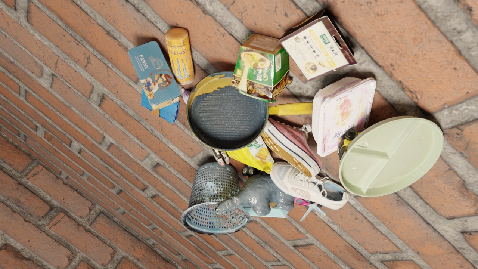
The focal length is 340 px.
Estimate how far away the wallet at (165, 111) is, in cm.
112.9
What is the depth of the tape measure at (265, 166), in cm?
106.8
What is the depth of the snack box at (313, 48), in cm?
68.4
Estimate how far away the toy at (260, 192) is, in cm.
107.0
